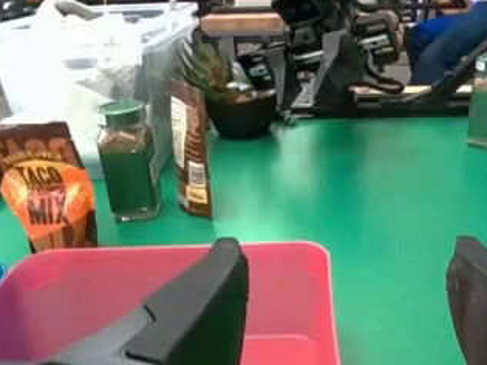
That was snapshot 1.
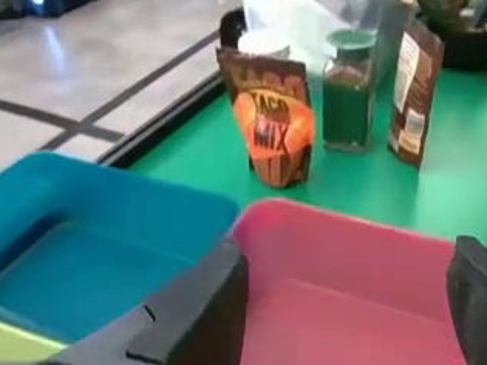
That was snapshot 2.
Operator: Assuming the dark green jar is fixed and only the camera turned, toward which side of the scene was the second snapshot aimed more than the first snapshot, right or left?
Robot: left
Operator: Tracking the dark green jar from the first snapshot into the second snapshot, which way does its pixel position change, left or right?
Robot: right
